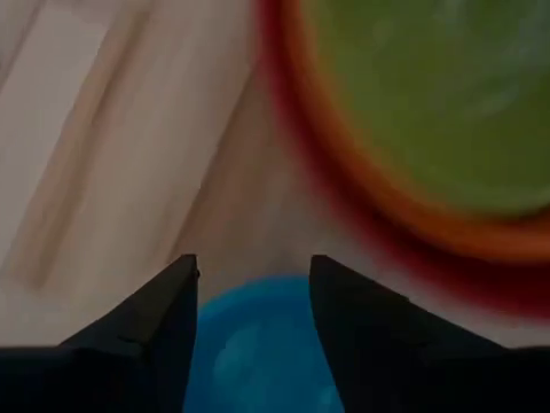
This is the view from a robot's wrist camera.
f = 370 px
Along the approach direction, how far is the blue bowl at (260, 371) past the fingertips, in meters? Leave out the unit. 0.098
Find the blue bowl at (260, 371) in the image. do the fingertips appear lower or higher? higher
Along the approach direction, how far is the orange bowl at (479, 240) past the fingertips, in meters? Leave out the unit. 0.063
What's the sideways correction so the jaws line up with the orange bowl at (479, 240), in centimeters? right: 10.9
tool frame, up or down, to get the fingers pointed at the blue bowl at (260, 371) down
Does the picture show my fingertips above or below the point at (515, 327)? above
